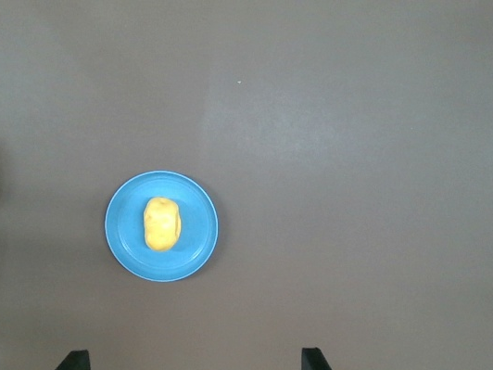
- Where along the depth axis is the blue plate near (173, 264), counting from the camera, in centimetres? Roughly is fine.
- Approx. 66 cm
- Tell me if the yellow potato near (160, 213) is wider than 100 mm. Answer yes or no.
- No
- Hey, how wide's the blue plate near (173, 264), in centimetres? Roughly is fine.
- Approx. 20 cm
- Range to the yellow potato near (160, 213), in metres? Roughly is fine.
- Approx. 0.60 m
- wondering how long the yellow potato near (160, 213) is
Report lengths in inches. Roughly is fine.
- Approx. 4 in
